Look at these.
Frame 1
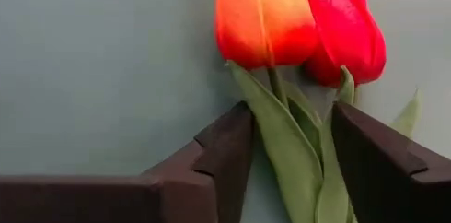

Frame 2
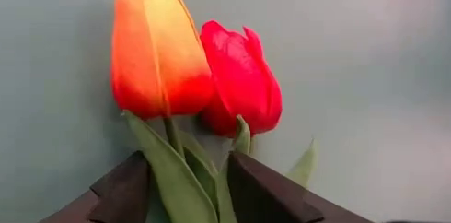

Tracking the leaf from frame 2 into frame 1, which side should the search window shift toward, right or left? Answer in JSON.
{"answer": "right"}

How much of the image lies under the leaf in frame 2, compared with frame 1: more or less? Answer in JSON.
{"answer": "less"}

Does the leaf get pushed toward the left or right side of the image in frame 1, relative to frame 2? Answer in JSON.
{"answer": "right"}

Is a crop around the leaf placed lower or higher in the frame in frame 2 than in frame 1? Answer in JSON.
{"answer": "lower"}

